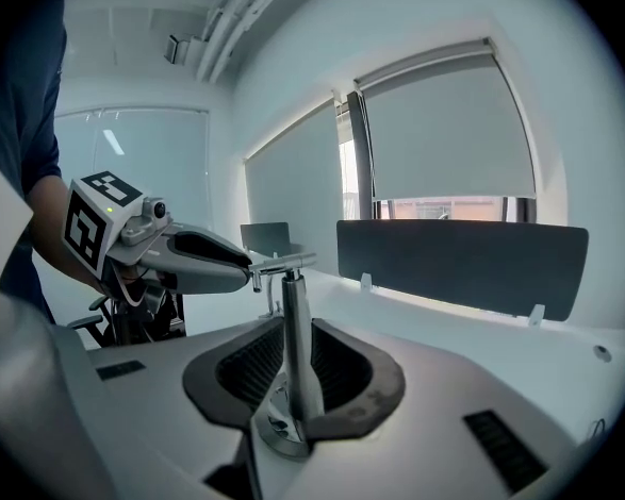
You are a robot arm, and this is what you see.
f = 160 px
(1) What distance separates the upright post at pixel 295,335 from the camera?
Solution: approximately 5.1 inches
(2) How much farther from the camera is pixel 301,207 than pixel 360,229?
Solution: approximately 18.3 inches
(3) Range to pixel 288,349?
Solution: approximately 5.1 inches
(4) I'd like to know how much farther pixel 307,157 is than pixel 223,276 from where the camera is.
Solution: approximately 30.4 inches
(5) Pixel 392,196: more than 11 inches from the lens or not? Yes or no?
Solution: yes
